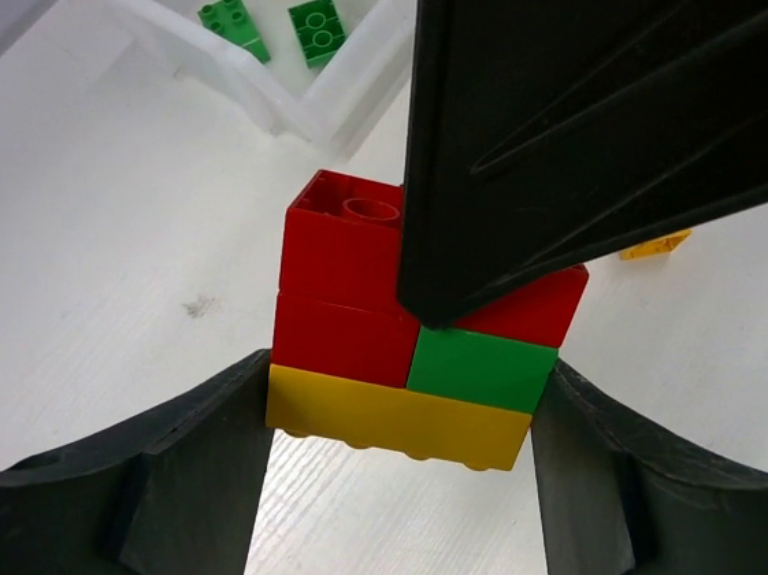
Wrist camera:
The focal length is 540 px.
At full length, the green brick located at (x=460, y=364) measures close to 3.0 cm.
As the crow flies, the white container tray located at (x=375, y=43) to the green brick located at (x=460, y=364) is 27.5 cm.
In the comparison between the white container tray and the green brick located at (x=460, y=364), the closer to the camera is the green brick.
